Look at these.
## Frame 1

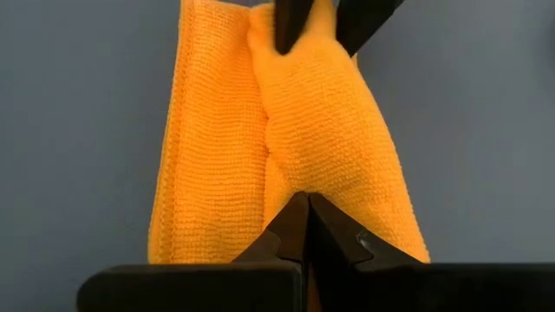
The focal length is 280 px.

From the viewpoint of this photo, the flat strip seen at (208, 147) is 12.4cm away.
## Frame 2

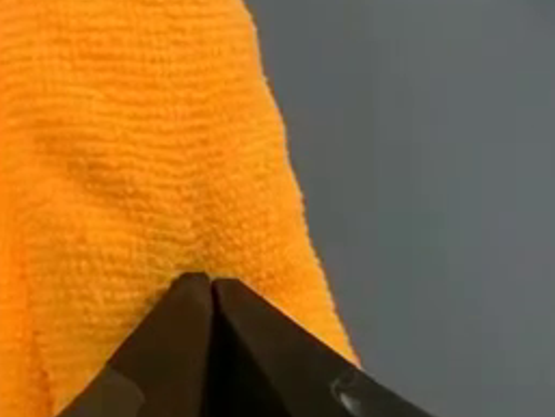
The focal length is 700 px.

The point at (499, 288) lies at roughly 15.8cm from the camera.
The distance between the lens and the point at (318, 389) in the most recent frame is 7.2cm.
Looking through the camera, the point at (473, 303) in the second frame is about 15.2cm away.
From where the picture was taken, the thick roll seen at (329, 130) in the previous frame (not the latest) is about 11.0cm away.
